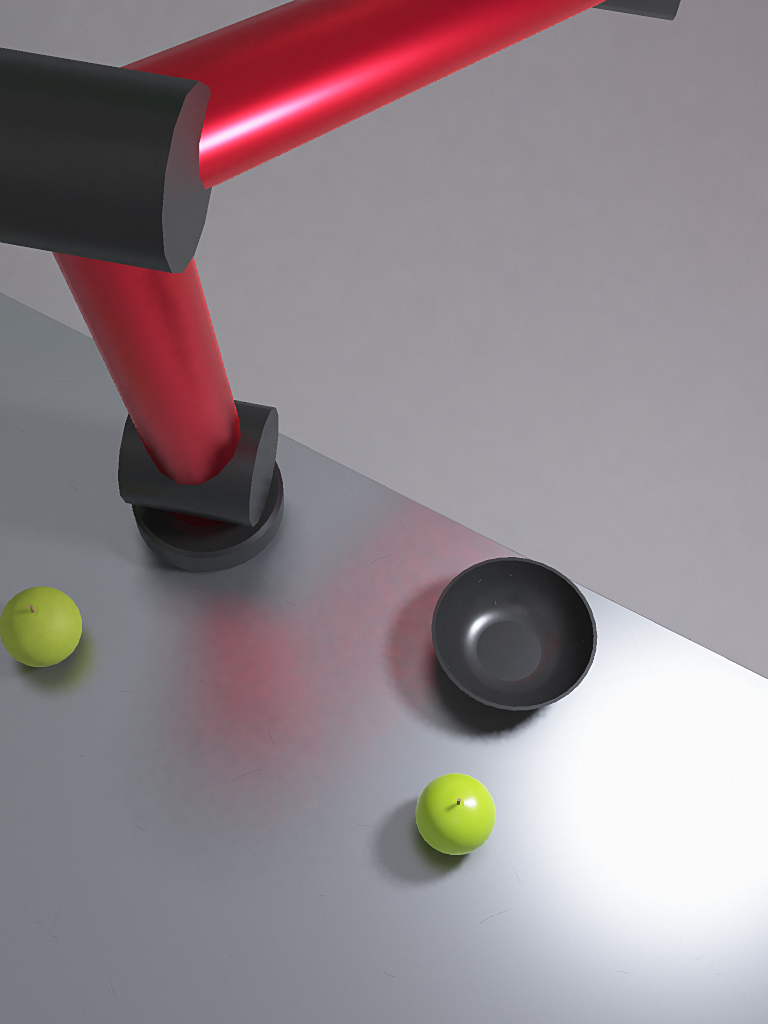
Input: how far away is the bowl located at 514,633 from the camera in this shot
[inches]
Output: 46.0 in
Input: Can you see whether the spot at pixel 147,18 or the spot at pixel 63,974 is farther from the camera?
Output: The spot at pixel 147,18
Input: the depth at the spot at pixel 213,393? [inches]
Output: 38.2 in
